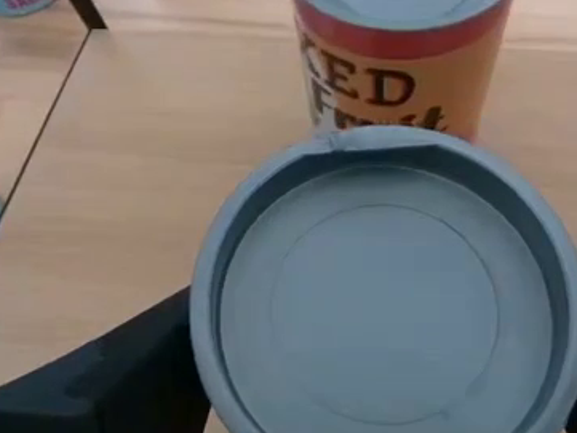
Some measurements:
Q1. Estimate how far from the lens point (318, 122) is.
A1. 0.173 m

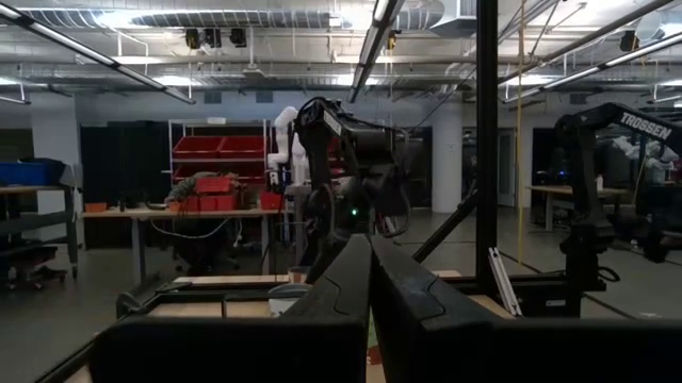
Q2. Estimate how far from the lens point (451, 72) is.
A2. 4.543 m

